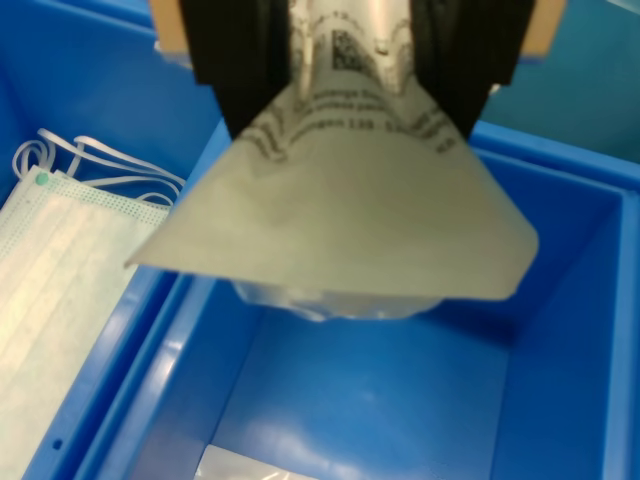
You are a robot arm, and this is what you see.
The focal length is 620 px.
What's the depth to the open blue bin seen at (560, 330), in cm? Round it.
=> Approximately 26 cm.
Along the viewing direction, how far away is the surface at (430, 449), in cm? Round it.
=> Approximately 30 cm.
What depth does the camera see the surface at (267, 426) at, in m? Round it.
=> Approximately 0.29 m.
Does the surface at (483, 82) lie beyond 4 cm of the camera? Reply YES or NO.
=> YES.
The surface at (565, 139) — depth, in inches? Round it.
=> Approximately 16 in.
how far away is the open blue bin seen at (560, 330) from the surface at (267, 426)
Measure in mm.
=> Approximately 140 mm.
